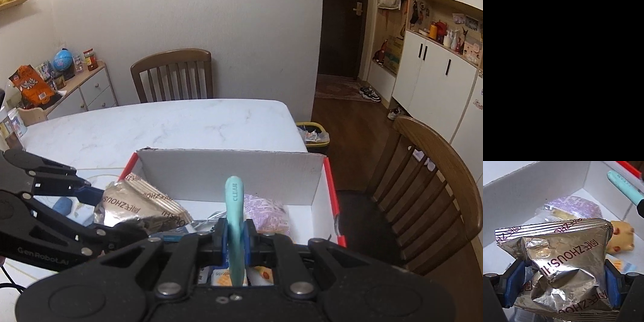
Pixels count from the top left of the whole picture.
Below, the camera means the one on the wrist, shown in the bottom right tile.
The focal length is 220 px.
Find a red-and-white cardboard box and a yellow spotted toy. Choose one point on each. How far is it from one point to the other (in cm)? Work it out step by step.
Red-and-white cardboard box: pixel (511, 192), depth ≈ 28.0 cm
Yellow spotted toy: pixel (623, 242), depth ≈ 30.3 cm
Gap in the image plane ≈ 16.7 cm
Depth gap = 30.3 - 28.0 = 2.3 cm
Distance = √(gap in the image plane² + depth gap²) = √(16.7² + 2.3²) = 16.9 cm
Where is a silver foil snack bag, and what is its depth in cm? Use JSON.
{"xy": [561, 260], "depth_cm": 12.9}
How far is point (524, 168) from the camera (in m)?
0.268
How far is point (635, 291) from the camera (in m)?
0.085
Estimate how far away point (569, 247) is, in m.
0.137
